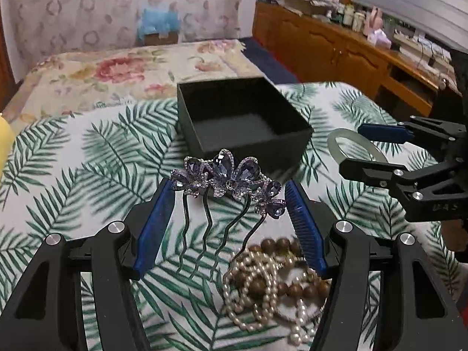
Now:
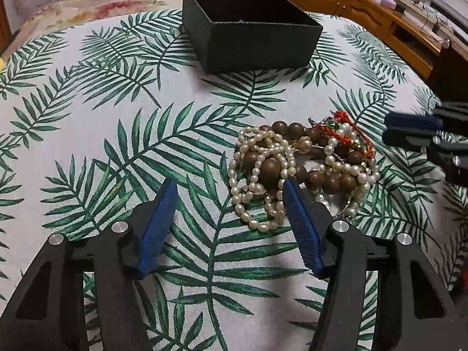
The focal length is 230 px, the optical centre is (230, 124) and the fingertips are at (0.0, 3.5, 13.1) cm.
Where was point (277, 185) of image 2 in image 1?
[262, 298]
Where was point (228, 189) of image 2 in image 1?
[223, 299]
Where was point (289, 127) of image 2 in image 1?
[277, 243]
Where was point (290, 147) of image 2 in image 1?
[275, 265]
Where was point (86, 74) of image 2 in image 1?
[91, 182]
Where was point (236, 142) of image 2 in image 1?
[229, 261]
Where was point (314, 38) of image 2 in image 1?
[305, 142]
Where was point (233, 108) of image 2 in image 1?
[227, 224]
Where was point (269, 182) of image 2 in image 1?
[256, 295]
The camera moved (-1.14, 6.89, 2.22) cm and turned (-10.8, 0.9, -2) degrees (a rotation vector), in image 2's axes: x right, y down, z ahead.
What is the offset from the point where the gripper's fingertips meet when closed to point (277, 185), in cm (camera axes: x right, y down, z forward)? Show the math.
Match in image 1: (262, 298)
Lens distortion: too large to triangulate
Estimated depth ≈ 14.3 cm
Right of the camera = (x - centre x) × depth / focal length = (277 - 230) × 14.3 / 230 = 2.9 cm
Down from the camera = (y - centre y) × depth / focal length = (185 - 124) × 14.3 / 230 = 3.8 cm
From the fingertips = (right, down, depth) - fingertips = (2.9, 3.8, 14.3) - (0.0, 3.5, 13.1) = (2.9, 0.3, 1.2) cm
Between the fingers? maybe
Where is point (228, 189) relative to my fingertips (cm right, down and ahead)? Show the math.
Match in image 1: (223, 299)
Lens distortion: too large to triangulate
Estimated depth ≈ 14.7 cm
Right of the camera = (x - centre x) × depth / focal length = (228 - 230) × 14.7 / 230 = -0.1 cm
Down from the camera = (y - centre y) × depth / focal length = (189 - 124) × 14.7 / 230 = 4.2 cm
From the fingertips = (right, down, depth) - fingertips = (-0.1, 4.2, 14.7) - (0.0, 3.5, 13.1) = (-0.1, 0.7, 1.6) cm
Between the fingers? maybe
